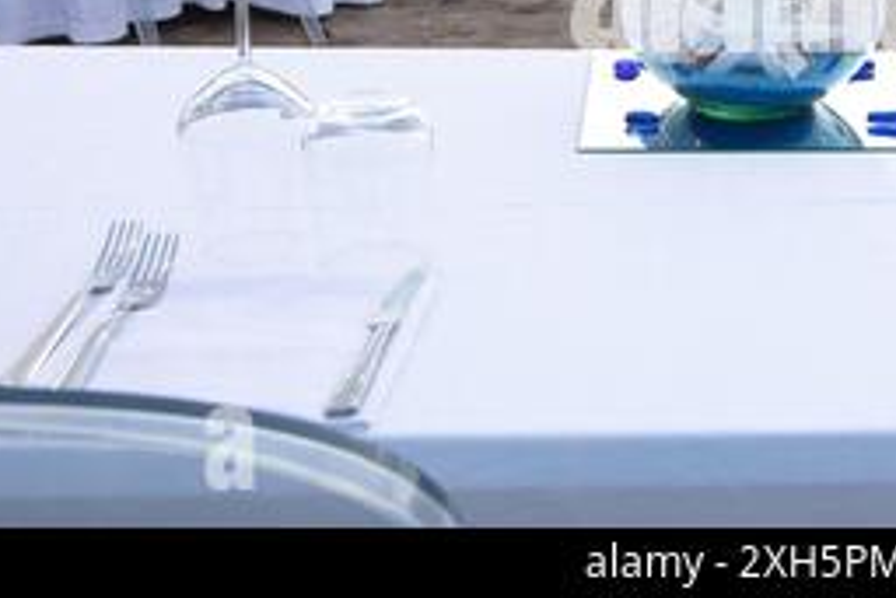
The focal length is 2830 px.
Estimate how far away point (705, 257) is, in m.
1.462
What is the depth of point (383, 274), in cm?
142.5
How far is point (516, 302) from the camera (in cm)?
140.2
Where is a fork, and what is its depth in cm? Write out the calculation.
Location: (78, 302)
Opposite edges: (12, 386), (138, 222)
Size in the image = sqrt((138 - 12)**2 + (386 - 222)**2) = 207 px
Physical size ~ 10.6 cm
Distance from the camera = focal length * physical size / size in the image = 2830 * 10.6 / 207 = 144.9 cm
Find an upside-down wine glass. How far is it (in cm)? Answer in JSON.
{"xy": [243, 71], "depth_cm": 166.1}
